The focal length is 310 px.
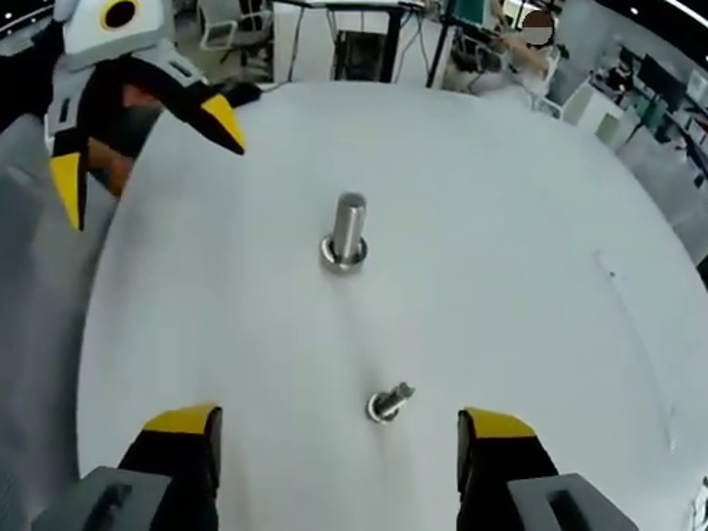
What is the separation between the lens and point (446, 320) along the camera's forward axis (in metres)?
0.229

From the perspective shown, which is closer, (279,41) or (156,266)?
(156,266)

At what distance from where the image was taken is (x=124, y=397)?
15.3cm

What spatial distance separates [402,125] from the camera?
0.411 m

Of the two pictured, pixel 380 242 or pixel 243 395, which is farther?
pixel 380 242

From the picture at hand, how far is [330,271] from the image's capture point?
0.242 m

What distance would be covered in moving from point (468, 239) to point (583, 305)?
0.155m

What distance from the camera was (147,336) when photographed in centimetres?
18.4

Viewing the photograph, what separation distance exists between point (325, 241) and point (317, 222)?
0.040 metres

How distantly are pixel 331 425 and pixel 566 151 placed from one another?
67.9cm

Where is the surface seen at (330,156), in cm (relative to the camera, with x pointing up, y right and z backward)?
(12.7, -2.6, -33.7)

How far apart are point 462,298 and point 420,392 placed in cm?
9.0

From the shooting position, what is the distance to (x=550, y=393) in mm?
200

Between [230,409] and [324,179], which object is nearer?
[230,409]

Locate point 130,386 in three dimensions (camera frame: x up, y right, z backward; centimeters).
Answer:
(-8.4, -15.5, -15.9)

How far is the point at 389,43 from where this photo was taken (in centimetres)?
69.3

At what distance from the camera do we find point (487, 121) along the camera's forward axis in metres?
0.491

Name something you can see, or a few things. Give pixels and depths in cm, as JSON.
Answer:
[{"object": "large bolt", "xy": [347, 232], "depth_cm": 21.1}, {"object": "small bolt", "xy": [389, 402], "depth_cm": 15.6}]
